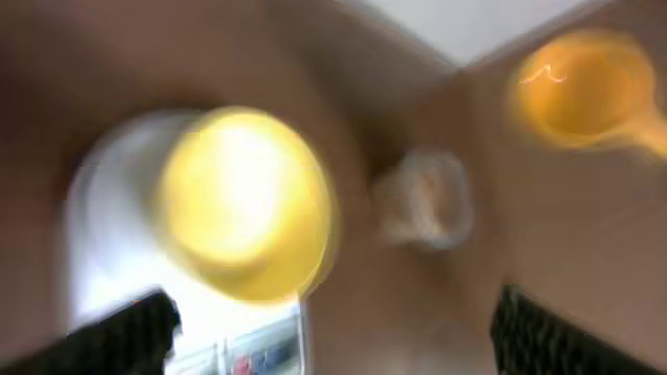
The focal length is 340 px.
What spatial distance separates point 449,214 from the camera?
0.511 metres

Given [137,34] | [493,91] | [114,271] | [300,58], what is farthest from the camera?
[493,91]

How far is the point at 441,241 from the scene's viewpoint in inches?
17.97

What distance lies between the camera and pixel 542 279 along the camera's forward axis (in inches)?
30.71

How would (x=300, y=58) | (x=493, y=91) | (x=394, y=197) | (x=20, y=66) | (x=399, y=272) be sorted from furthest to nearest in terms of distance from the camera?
(x=493, y=91) → (x=399, y=272) → (x=300, y=58) → (x=394, y=197) → (x=20, y=66)

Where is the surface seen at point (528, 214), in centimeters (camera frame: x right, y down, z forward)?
(45.9, 6.3, 80.3)

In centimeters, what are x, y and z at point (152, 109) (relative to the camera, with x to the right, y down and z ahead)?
(-14.5, -6.2, 26.6)

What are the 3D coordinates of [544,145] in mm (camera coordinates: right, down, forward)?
(487, -100, 787)

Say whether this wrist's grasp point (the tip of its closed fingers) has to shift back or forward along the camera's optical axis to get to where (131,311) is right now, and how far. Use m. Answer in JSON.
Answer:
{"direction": "back", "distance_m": 0.020}

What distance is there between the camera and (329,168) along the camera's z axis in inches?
16.64

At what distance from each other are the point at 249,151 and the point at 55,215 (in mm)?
121

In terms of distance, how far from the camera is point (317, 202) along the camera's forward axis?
0.248 m

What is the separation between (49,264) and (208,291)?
0.090 m

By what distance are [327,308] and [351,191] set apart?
6.13 inches

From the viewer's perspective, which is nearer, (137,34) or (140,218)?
(140,218)

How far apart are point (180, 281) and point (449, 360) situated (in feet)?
1.526

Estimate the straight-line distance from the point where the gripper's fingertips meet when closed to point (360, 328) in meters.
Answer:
0.317

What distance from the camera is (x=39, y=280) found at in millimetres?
188

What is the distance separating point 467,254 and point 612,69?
0.551 meters

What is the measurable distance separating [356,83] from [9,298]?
471 mm

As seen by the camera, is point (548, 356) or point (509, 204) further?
point (509, 204)

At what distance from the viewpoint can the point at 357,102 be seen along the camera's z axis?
0.523 m

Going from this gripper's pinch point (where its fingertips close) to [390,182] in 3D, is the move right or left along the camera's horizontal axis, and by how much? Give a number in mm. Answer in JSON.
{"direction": "right", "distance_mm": 64}

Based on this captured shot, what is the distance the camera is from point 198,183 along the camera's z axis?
0.229m

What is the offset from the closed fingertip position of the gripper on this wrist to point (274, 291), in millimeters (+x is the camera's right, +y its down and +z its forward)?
(-39, 33, 123)

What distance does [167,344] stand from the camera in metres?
0.091

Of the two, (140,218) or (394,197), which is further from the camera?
(394,197)
